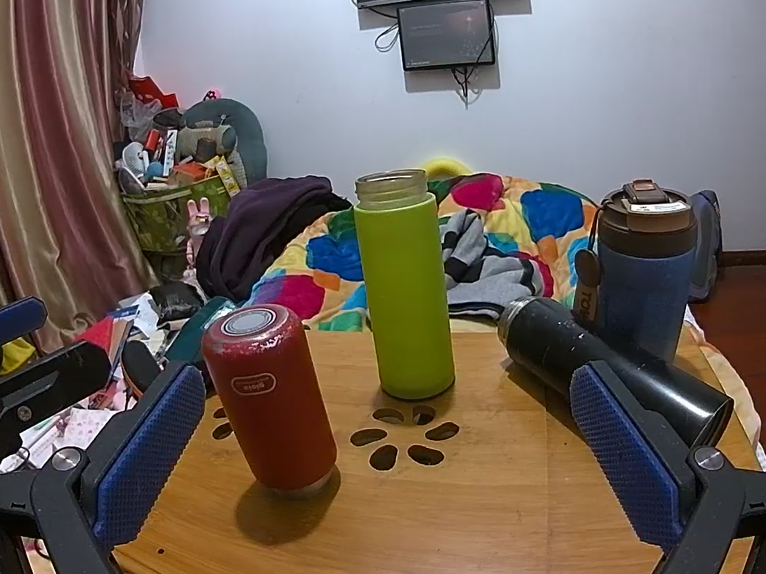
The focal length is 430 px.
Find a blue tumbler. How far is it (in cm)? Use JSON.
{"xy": [646, 223], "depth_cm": 25.9}
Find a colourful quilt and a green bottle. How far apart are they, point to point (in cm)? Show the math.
Colourful quilt: at (533, 220), depth ~ 98.8 cm
Green bottle: at (396, 214), depth ~ 29.9 cm
Difference across the image ~ 34.8 cm
Depth difference = 98.8 - 29.9 = 68.9 cm
Straight-line distance = sqrt(difference across the image**2 + depth difference**2) = sqrt(34.8**2 + 68.9**2) = 77.2 cm
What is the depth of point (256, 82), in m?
2.050
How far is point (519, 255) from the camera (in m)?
0.928
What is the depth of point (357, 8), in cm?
181.0
